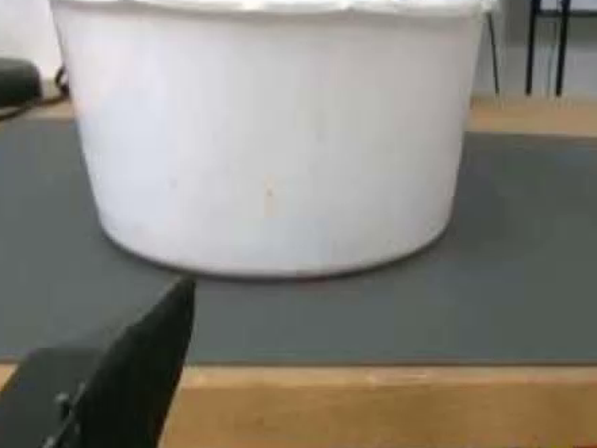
does point column 83, row 175 sit closer to the lens than the bowl at column 267, row 133 does
Answer yes or no. -> No.
Not the pixel distance, the real one: how far is point column 115, row 242 from the bowl at column 267, row 133, in centimetres? -> It's about 10.1 centimeters.
Estimate the camera's range to point column 236, row 232. (in centimetres) -> Close to 30.4 centimeters.
